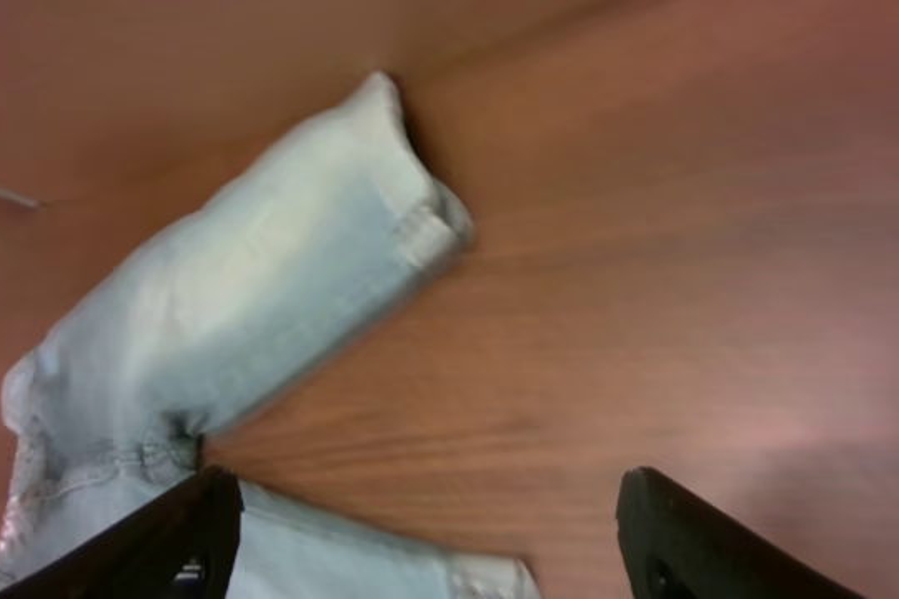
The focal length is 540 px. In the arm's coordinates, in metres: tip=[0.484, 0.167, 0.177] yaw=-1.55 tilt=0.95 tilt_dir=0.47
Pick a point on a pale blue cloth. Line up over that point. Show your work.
Pale blue cloth: at (320, 238)
Going straight down, the gripper lands at: (640, 512)
Error right in the picture ≈ -0.175 m
Error up in the picture ≈ 0.169 m
Picture right, in the arm's axes = (cos(yaw), sin(yaw)) = (cos(-1.55), sin(-1.55)) = (0.021, -1.000)
Picture up, in the arm's axes = (-sin(yaw), cos(yaw)) = (1.000, 0.021)
Move = error right × picture right + error up × picture up = -0.175 × (0.021, -1.000) + 0.169 × (1.000, 0.021) = (0.165, 0.179) m
Goal = tip + move = (0.484, 0.167) + (0.165, 0.179) = (0.649, 0.346) m
Distance to move = √(0.165² + 0.179²) = 0.243 m
Lined up already (within 0.02 m)? 0.243 ≥ 0.02, so no
